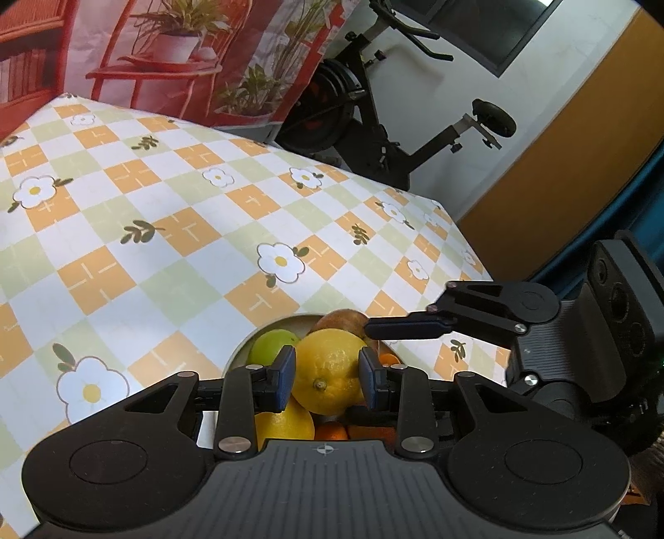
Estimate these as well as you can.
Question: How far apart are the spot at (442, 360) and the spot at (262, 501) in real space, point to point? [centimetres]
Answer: It comes to 36.1 cm.

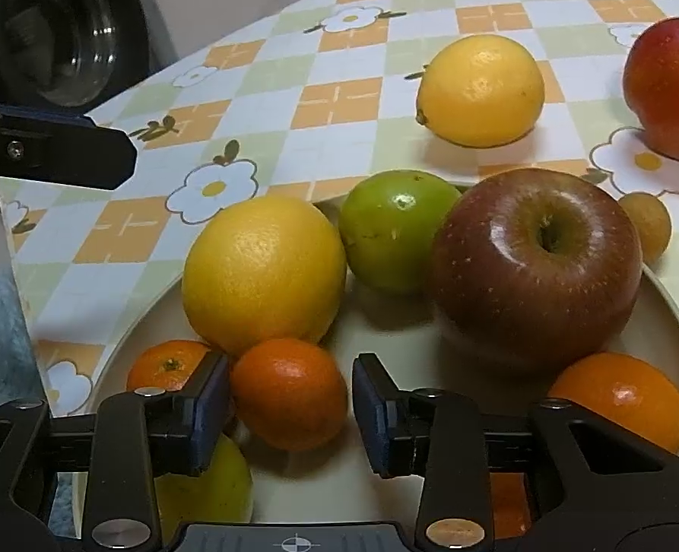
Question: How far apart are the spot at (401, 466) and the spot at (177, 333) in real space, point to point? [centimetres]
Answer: It comes to 13.2 cm.

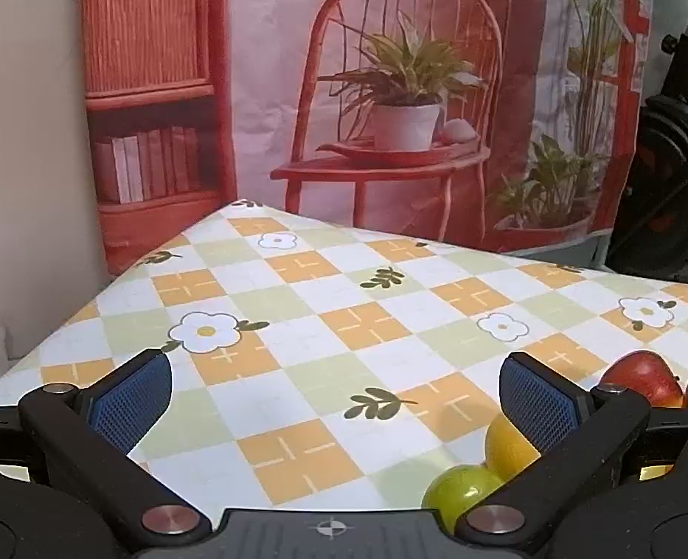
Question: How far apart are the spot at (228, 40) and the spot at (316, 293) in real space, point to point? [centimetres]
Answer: It comes to 45.6 cm.

